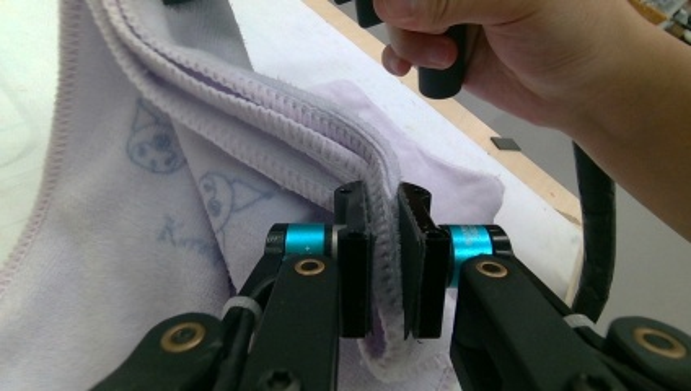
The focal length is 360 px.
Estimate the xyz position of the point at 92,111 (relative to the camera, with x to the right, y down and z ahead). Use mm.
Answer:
(-90, -30, 125)

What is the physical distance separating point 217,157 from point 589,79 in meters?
0.153

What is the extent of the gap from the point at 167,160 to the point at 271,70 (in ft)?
0.673

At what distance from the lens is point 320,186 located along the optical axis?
107 mm

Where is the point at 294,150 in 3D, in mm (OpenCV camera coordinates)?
(-16, -14, 108)

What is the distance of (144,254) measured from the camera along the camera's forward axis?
0.143 meters

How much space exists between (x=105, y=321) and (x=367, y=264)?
0.369ft

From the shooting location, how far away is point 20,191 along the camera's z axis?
167 mm

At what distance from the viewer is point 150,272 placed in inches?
5.59

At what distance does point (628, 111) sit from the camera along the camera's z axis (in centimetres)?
15.6

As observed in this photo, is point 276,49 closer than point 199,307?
No

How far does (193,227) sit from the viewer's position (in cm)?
14.6

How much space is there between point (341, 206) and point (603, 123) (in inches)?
5.81

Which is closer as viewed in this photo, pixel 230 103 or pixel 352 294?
pixel 352 294

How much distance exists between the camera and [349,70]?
1.235 feet

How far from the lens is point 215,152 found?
124 millimetres

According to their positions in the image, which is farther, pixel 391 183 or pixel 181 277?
pixel 181 277

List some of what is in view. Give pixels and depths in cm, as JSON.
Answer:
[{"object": "towel", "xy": [165, 214], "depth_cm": 14.2}]
